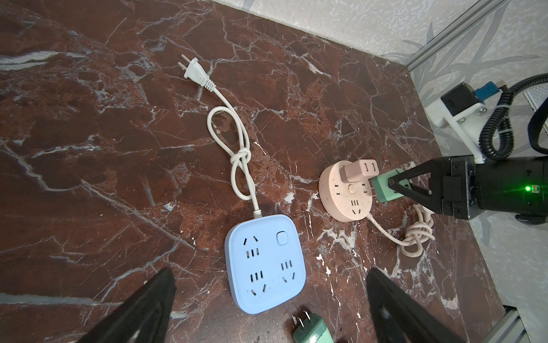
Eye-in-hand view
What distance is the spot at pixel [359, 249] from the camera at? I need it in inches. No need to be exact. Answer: 14 inches or so.
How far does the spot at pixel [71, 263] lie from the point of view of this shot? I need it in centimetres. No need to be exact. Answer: Somewhere near 19 centimetres.
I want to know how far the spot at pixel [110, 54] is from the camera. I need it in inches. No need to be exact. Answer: Around 10 inches.
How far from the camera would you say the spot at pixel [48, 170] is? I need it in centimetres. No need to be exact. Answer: Its depth is about 20 centimetres.
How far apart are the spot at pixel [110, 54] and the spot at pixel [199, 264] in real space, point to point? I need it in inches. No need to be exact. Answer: That's roughly 11 inches.
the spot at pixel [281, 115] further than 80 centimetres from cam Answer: No
